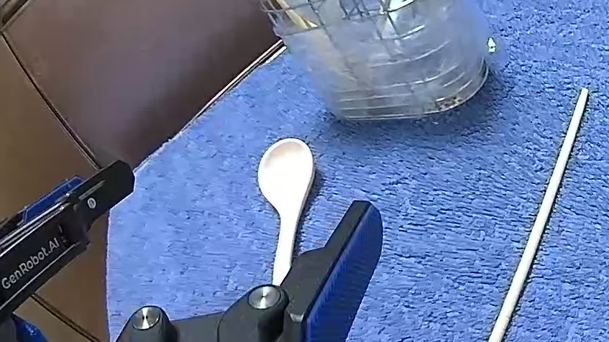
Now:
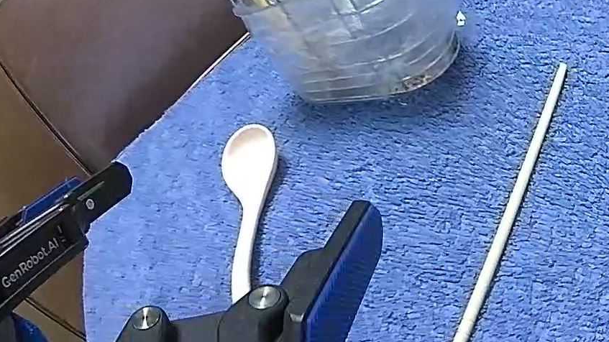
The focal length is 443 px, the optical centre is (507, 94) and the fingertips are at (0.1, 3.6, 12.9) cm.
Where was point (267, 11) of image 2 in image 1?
[308, 32]
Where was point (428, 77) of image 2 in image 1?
[460, 98]
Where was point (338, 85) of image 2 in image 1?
[374, 103]
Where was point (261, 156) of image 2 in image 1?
[298, 169]
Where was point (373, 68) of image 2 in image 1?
[410, 89]
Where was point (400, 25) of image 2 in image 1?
[437, 51]
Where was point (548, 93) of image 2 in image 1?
[571, 115]
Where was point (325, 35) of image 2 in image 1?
[366, 58]
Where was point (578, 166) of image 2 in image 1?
[600, 181]
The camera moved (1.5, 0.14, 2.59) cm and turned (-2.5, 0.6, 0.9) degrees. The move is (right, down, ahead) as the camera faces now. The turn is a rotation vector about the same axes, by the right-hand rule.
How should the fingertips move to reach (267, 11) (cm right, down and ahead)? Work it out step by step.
In image 1: (308, 32)
Lens distortion: too large to triangulate
Depth ≈ 25.0 cm
Right of the camera ≈ -15.4 cm
Down from the camera ≈ -5.3 cm
Offset = (right, down, depth) - fingertips = (-15.4, -5.3, 25.0) - (0.1, 3.6, 12.9) = (-15.5, -8.9, 12.1) cm
Would the fingertips close on that exact spot? no
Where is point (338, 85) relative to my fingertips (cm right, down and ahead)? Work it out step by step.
In image 1: (374, 103)
Lens distortion: too large to triangulate
Depth ≈ 28.9 cm
Right of the camera ≈ -11.6 cm
Down from the camera ≈ -0.6 cm
Offset = (right, down, depth) - fingertips = (-11.6, -0.6, 28.9) - (0.1, 3.6, 12.9) = (-11.7, -4.2, 16.0) cm
Would the fingertips close on that exact spot? no
